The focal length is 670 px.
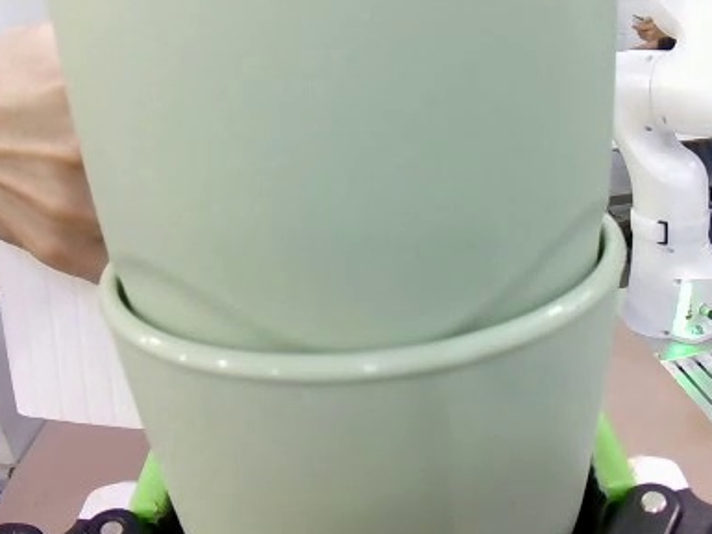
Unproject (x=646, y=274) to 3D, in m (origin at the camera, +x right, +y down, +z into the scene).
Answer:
(0.412, 0.016, 0.895)

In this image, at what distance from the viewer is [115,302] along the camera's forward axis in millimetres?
86

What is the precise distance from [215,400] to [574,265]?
0.152 ft

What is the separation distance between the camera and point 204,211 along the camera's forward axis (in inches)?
2.75

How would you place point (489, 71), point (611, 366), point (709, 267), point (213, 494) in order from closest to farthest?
point (489, 71) → point (213, 494) → point (611, 366) → point (709, 267)

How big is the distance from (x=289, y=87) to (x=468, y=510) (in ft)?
0.18

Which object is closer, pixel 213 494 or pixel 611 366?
pixel 213 494

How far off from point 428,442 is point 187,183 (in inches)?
1.55

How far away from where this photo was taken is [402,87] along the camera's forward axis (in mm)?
62

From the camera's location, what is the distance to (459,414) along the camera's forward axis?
2.94 inches

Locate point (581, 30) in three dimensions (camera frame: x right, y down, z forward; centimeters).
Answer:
(2.6, -2.7, 7.1)

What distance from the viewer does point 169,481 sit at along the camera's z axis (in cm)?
9.5

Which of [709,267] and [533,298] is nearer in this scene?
[533,298]

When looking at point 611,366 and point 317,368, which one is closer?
point 317,368

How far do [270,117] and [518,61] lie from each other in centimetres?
2.6

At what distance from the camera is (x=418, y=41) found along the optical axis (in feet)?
0.20

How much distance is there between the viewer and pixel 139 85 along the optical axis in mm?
67

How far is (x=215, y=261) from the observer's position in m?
0.07

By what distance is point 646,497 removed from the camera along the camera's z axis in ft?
0.32

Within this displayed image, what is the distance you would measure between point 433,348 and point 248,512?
1.37 inches

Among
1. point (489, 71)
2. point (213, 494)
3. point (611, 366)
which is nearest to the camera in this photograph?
point (489, 71)

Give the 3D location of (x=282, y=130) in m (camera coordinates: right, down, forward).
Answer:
(-0.007, -0.013, 0.064)
